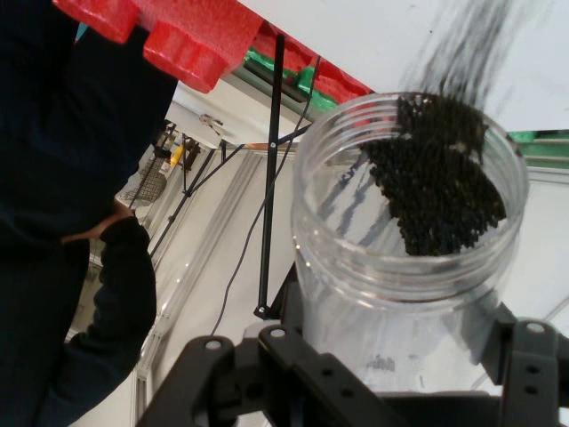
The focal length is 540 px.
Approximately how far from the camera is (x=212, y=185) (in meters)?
3.325

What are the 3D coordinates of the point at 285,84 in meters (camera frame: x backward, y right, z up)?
(-1.203, 0.003, 0.291)

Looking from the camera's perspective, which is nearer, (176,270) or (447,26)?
(447,26)

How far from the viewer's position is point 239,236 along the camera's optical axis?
2540 millimetres

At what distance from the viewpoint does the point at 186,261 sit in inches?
120.38

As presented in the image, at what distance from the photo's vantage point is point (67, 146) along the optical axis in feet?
2.941

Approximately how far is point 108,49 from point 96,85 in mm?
65

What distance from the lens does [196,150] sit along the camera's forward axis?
3779 mm

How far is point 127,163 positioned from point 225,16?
0.338 m

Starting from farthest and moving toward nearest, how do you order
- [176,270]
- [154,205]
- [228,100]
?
[154,205] → [176,270] → [228,100]

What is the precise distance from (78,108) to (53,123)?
2.11 inches

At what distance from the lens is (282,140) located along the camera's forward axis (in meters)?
0.943

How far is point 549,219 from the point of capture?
0.839 meters

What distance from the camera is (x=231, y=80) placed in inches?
49.93

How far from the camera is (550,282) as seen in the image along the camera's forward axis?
77.8 centimetres

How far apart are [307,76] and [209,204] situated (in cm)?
210.7

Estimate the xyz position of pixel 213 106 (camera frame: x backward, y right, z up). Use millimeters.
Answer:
(-1770, -232, 357)

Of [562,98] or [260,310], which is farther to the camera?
[260,310]

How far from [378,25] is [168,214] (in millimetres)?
3294

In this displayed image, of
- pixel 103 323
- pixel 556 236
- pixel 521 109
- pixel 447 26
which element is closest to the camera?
pixel 447 26

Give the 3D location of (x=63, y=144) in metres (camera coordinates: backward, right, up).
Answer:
(-0.894, -0.364, 0.116)

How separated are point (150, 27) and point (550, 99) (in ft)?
1.955

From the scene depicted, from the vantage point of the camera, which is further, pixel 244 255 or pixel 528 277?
pixel 244 255
